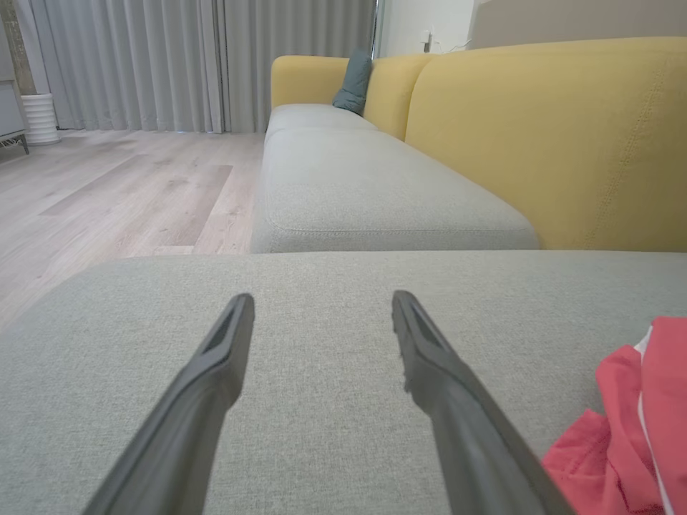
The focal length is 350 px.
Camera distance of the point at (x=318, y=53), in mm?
3396

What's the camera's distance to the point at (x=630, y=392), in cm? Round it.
22

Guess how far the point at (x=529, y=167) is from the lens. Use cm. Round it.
80

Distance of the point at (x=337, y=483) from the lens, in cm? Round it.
19

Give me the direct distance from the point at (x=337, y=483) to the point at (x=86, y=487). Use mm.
141

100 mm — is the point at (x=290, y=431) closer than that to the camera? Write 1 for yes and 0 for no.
0

